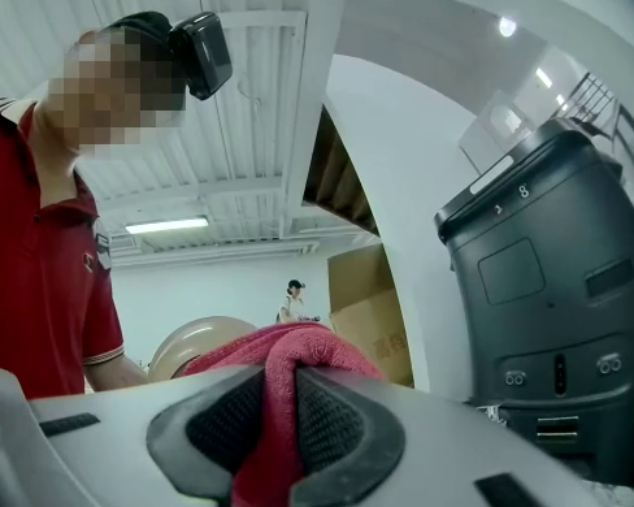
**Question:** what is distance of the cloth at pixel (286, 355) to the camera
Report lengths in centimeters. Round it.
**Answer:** 10

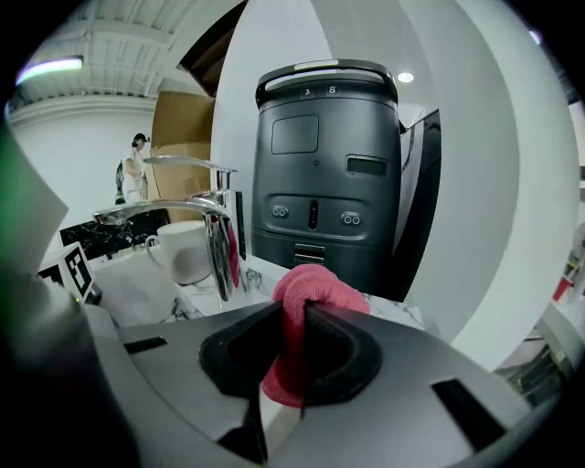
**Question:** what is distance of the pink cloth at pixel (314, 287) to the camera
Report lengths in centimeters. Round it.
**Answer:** 10

